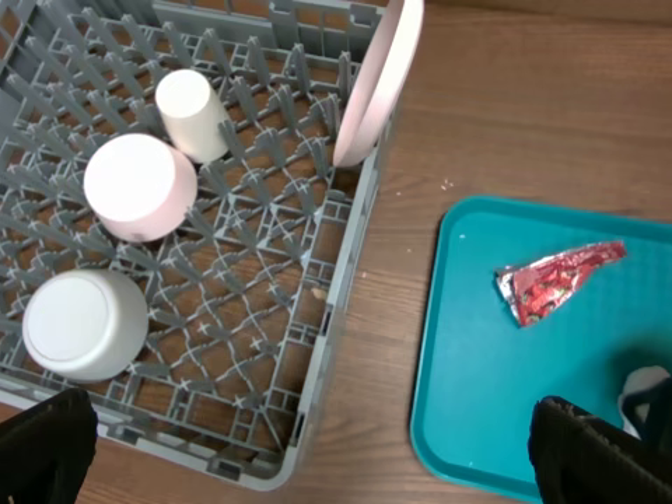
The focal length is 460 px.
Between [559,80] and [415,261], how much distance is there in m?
0.296

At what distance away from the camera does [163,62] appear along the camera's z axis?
591 millimetres

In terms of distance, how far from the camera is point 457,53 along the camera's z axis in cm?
58.9

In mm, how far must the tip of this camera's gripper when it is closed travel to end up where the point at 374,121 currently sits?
324

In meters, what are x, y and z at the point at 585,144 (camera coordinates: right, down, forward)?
(0.296, -0.127, 0.549)

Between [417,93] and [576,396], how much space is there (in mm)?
390

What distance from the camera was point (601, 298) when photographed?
0.499 m

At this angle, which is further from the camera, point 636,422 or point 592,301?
point 592,301

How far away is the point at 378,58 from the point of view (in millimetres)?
462

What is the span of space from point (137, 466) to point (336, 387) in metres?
0.228

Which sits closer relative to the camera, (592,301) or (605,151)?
(592,301)

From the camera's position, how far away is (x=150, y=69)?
1.861 feet

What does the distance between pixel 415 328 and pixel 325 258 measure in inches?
4.90

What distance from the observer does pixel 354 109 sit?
477 millimetres

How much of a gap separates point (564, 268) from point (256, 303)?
0.336 m

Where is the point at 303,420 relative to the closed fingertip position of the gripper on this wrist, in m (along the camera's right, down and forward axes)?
(-0.024, 0.114, 0.302)

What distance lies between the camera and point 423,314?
1.654ft

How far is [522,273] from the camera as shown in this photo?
496mm

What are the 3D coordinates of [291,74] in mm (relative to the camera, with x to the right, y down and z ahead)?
(-57, -227, 581)

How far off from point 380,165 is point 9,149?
47.0 cm

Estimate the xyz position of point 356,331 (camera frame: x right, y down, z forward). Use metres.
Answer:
(0.022, 0.087, 0.502)

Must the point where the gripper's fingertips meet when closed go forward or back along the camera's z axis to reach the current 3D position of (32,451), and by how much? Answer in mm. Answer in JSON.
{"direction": "back", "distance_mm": 22}

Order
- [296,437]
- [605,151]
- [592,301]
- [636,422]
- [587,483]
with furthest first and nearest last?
[605,151] → [592,301] → [636,422] → [296,437] → [587,483]

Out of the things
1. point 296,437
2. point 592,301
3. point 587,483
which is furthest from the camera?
point 592,301

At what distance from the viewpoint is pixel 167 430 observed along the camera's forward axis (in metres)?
0.453

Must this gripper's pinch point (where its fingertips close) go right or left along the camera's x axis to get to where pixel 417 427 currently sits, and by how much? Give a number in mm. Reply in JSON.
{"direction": "right", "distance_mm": 89}

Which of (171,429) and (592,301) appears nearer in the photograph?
(171,429)
